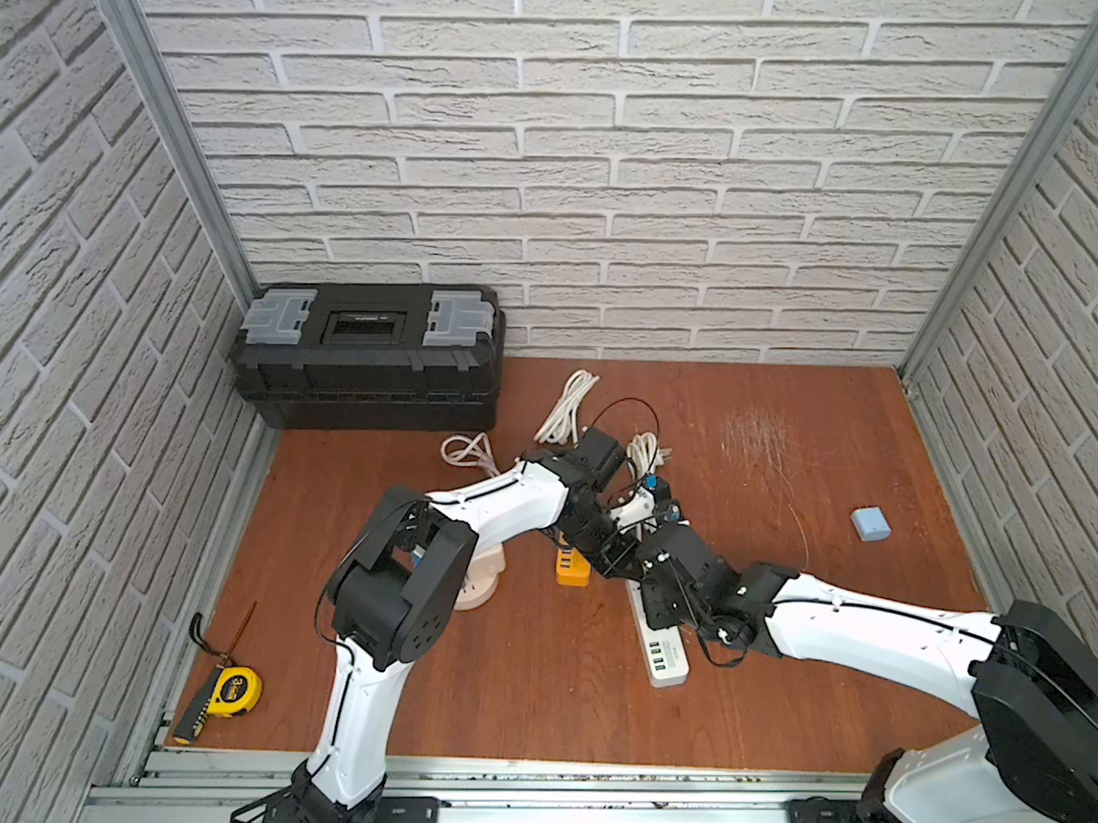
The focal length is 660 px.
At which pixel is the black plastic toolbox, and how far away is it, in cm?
(304, 356), 100.5 cm
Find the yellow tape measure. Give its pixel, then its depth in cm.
(228, 691), 83.5 cm
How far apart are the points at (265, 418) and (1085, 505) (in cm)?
121.9
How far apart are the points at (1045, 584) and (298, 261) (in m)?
1.239
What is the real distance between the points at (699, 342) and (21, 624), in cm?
104.9
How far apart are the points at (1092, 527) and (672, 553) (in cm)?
59.0
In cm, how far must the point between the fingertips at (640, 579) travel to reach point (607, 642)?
9.7
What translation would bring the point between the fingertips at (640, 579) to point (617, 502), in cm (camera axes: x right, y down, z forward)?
-3.8, -11.5, -6.8
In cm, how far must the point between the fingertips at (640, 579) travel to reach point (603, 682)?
14.6
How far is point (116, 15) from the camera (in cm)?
78.7
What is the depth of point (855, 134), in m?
0.933
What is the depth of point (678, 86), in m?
0.880
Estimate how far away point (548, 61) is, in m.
0.855
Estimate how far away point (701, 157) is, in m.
0.964
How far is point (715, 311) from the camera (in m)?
1.185
